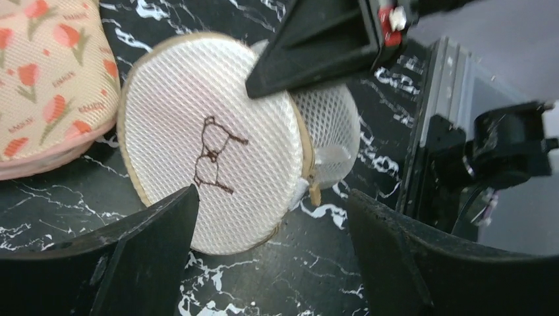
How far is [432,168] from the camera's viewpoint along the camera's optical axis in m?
0.418

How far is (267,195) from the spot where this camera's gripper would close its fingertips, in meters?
0.046

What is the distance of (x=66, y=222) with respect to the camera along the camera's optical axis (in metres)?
0.264

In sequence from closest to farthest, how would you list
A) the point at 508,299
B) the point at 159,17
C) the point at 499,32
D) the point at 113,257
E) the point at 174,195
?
1. the point at 508,299
2. the point at 113,257
3. the point at 174,195
4. the point at 159,17
5. the point at 499,32

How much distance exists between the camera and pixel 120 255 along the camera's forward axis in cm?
8.0

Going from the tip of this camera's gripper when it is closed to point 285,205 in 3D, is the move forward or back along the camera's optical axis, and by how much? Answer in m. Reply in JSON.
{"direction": "forward", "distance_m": 0.043}

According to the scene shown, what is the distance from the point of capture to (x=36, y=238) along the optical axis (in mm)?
254

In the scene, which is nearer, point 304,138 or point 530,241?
point 304,138

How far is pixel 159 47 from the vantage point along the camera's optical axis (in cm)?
20.3

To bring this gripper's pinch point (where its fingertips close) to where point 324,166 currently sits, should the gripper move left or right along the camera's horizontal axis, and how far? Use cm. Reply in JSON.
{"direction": "right", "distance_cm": 4.1}

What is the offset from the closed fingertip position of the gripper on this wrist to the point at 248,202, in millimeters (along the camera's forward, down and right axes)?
(54, 11, -16)

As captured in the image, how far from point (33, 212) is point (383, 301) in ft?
0.999

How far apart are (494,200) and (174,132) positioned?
50.4 cm

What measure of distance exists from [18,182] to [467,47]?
0.709 m

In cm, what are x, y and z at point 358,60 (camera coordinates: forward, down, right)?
(15.9, -5.6, 4.7)

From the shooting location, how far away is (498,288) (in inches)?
1.97

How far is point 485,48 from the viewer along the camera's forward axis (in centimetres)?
52.7

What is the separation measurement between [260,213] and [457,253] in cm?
14.5

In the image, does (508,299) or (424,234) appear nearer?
(508,299)

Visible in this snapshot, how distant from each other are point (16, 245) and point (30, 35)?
19.8cm

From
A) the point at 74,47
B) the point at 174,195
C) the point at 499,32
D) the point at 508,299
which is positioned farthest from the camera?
the point at 499,32

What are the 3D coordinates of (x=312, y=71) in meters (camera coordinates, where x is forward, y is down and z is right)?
(0.169, -0.053, 0.023)

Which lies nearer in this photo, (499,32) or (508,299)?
(508,299)

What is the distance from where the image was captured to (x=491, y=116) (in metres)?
0.338

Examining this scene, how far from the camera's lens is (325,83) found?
188 millimetres

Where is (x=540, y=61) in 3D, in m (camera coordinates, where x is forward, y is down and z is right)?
(0.514, -0.181, 0.486)

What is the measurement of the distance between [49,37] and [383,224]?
1.127 ft
